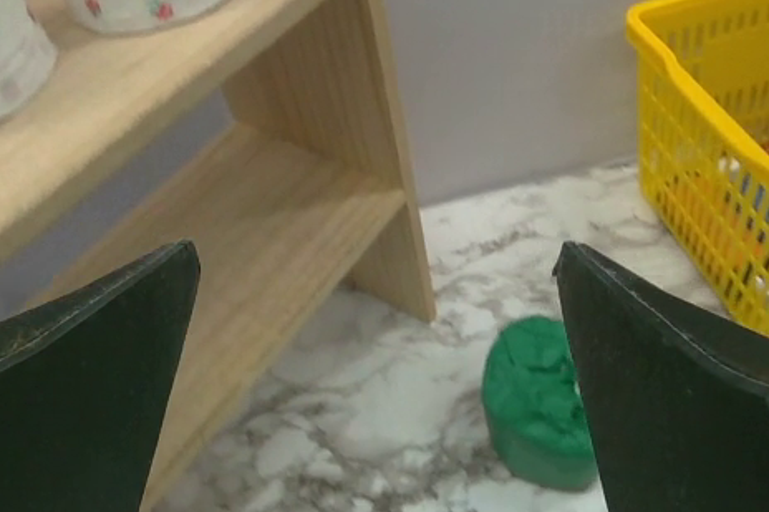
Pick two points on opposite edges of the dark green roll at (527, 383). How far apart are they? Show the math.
True span: about 14.0 cm
Edge pixels: (514, 322), (551, 487)
Span in pixels = sqrt((551 - 514)^2 + (487 - 322)^2) = 169 px
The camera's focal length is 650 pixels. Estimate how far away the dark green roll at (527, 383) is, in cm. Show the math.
Distance from the camera = focal length * true span / span in pixels = 650 * 14.0 / 169 = 53.8 cm
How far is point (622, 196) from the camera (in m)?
0.773
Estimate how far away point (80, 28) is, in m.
0.356
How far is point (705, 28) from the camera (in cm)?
64.5
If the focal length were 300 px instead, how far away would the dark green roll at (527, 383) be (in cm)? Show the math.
Distance from the camera = focal length * true span / span in pixels = 300 * 14.0 / 169 = 24.9 cm
